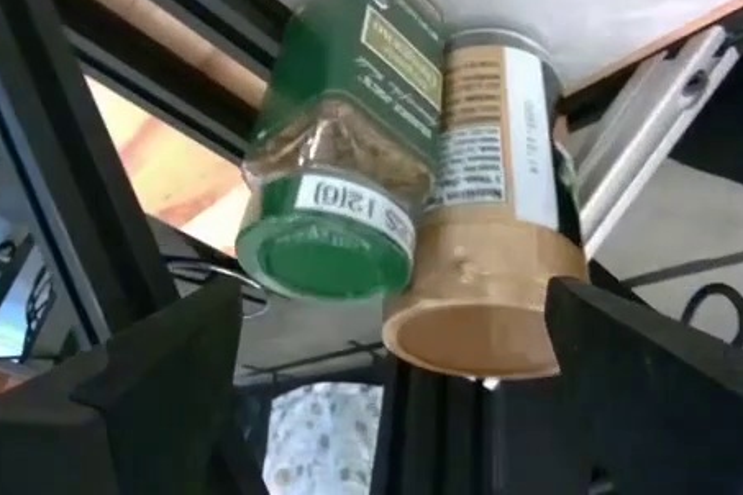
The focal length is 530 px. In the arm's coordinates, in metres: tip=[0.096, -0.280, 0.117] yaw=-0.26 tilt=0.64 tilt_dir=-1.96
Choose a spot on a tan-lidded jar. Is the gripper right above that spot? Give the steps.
Tan-lidded jar: at (491, 200)
Spot straight below the gripper: (407, 96)
Gap right in the image ~ 0.025 m
Gap up in the image ~ -0.018 m
Image right, in the arm's axes = (cos(yaw), sin(yaw)) = (cos(-0.26), sin(-0.26)) = (0.966, -0.257)
Image up, in the arm's axes = (-sin(yaw), cos(yaw)) = (0.257, 0.966)
Move = gap right * image right + gap up * image up = 0.025 * (0.966, -0.257) + (-0.018) * (0.257, 0.966) = (0.020, -0.024) m
Target = tip + move = (0.096, -0.280) + (0.020, -0.024) = (0.116, -0.304) m
Length of the move = sqrt(0.020**2 + (-0.024)**2) = 0.031 m
Lined up (within 0.02 m)? 0.031 >= 0.02, so no
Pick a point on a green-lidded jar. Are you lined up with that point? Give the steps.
Green-lidded jar: at (341, 135)
Spot straight below the gripper: (407, 96)
Gap right in the image ~ -0.016 m
Gap up in the image ~ 0.002 m
Image right, in the arm's axes = (cos(yaw), sin(yaw)) = (cos(-0.26), sin(-0.26)) = (0.966, -0.257)
Image up, in the arm's axes = (-sin(yaw), cos(yaw)) = (0.257, 0.966)
Move = gap right * image right + gap up * image up = -0.016 * (0.966, -0.257) + 0.002 * (0.257, 0.966) = (-0.015, 0.006) m
Target = tip + move = (0.096, -0.280) + (-0.015, 0.006) = (0.081, -0.274) m
Length of the move = sqrt((-0.015)**2 + 0.006**2) = 0.016 m
Lined up (within 0.02 m)? 0.016 < 0.02, so yes
